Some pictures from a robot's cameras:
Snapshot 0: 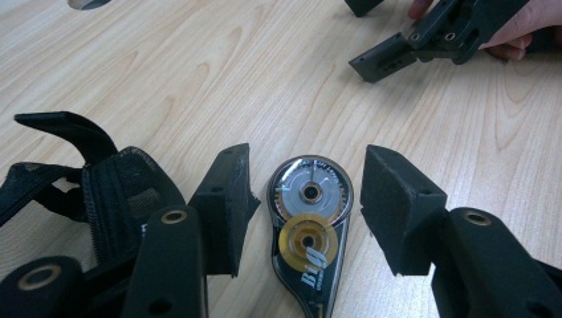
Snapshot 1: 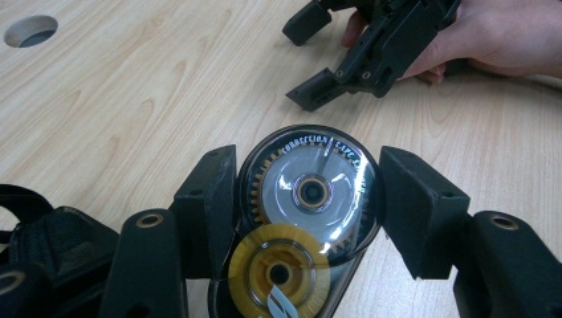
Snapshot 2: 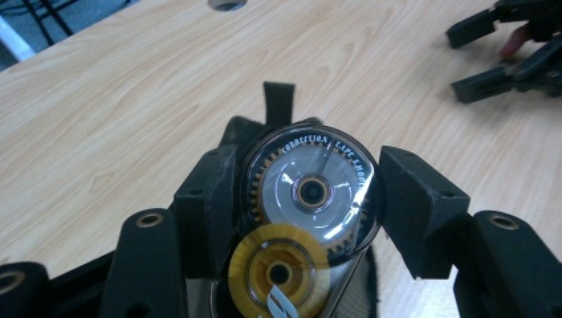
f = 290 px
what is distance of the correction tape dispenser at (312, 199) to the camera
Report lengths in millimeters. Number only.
92

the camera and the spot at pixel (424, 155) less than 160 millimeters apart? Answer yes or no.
No

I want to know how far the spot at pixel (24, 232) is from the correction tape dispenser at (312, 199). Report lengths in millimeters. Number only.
229

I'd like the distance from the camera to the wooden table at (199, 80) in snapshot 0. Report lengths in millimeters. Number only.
228

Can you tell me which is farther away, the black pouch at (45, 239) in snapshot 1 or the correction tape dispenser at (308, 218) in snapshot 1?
black pouch

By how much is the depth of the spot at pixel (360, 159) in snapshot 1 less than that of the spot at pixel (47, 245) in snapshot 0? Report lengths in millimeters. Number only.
76

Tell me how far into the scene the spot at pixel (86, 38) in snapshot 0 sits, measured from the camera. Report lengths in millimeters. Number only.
259

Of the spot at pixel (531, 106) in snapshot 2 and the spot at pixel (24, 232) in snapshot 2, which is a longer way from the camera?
spot at pixel (531, 106) in snapshot 2

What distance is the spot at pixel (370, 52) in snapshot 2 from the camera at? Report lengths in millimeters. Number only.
301

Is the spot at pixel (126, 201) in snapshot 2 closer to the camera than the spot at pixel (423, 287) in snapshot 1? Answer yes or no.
No

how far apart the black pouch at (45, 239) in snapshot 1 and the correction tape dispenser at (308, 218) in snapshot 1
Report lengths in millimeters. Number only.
114

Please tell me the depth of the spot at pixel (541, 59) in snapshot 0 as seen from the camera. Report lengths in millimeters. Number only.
225

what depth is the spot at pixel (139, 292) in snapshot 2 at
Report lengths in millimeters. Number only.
49

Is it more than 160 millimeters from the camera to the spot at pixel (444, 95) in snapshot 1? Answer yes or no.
Yes

